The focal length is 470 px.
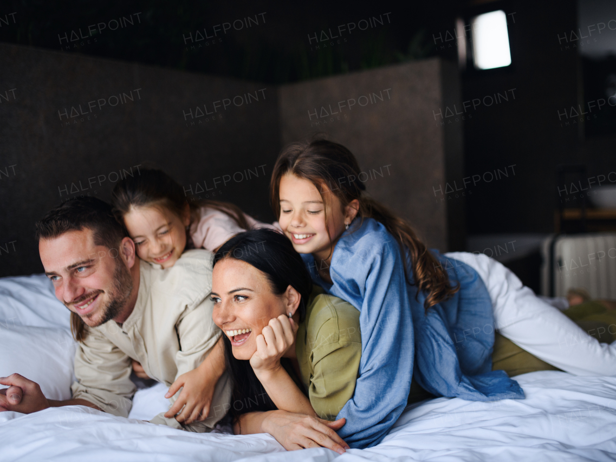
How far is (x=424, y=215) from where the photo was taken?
10.5 ft

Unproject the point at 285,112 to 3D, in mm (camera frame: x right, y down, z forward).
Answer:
(-175, -908, 3647)

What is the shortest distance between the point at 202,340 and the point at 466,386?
0.80 metres

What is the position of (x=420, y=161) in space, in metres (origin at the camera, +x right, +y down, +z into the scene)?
(0.76, -0.47, 3.19)

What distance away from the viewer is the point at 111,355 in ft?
5.09

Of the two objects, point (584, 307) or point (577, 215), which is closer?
point (584, 307)

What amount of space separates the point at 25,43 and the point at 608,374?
282cm

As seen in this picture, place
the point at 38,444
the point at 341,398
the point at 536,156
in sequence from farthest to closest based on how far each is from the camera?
1. the point at 536,156
2. the point at 341,398
3. the point at 38,444

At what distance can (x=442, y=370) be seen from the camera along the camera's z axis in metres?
1.43

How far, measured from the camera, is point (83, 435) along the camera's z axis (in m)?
1.04

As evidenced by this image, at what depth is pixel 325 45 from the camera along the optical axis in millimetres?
3685

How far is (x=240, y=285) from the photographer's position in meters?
1.25

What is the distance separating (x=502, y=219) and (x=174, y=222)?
166 inches

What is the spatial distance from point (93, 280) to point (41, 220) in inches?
9.1

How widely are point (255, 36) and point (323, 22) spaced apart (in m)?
1.02

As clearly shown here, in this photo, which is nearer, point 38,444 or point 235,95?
point 38,444

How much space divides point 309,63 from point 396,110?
0.99 meters

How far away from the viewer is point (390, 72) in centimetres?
325

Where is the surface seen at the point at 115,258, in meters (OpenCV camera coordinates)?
(-0.58, 0.08, 1.42)

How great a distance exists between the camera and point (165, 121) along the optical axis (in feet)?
9.00

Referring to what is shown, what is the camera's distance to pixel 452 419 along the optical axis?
1.31 m

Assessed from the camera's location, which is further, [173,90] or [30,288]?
[173,90]

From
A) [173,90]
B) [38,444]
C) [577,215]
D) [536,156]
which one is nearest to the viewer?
[38,444]
